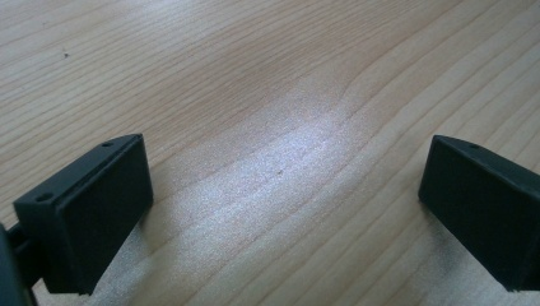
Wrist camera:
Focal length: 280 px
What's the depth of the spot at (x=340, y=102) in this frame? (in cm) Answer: 11 cm.
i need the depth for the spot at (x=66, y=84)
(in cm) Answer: 11 cm.
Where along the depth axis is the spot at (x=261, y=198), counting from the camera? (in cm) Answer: 10 cm.
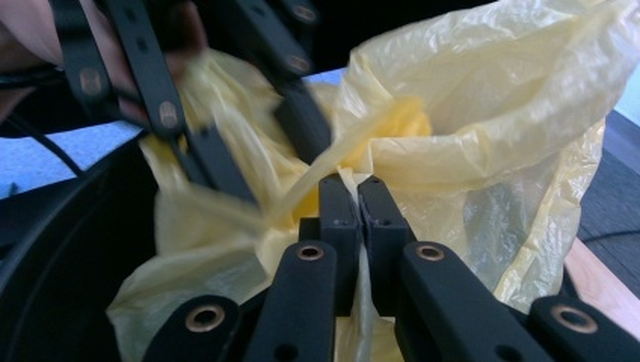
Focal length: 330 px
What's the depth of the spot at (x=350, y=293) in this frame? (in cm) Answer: 8 cm.
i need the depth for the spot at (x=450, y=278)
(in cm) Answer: 7 cm.
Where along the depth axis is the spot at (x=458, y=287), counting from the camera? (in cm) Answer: 6 cm.
